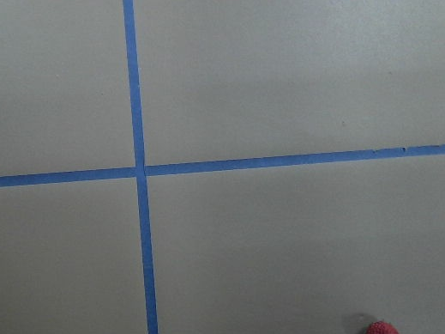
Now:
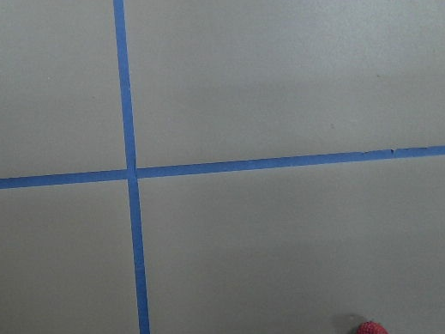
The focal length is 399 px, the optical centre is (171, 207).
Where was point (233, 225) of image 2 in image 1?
[243, 223]
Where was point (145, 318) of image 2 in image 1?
[153, 316]
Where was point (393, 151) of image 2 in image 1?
[404, 149]
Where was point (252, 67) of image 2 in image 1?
[262, 64]
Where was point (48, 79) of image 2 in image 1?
[57, 76]
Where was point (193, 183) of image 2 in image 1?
[202, 181]
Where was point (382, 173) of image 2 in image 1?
[394, 172]
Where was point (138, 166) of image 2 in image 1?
[147, 163]
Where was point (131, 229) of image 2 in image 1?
[140, 227]
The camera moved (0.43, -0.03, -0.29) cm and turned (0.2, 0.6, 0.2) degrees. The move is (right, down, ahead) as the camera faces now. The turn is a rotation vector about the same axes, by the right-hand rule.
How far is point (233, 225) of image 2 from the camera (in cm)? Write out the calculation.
In image 1: (243, 223)
Lens distortion: small
Without the rotation = (243, 223) rotated by (-0.2, -0.6, -0.2) degrees = (239, 224)
Shift in x = 239 − 233 = 6 px, too small to triangulate
Estimated depth ≈ 39.2 cm
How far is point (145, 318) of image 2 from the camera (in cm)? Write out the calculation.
In image 1: (153, 316)
Lens distortion: small
Without the rotation = (153, 316) rotated by (-0.2, -0.6, -0.2) degrees = (149, 318)
Shift in x = 149 − 145 = 4 px, too small to triangulate
Estimated depth ≈ 38.4 cm
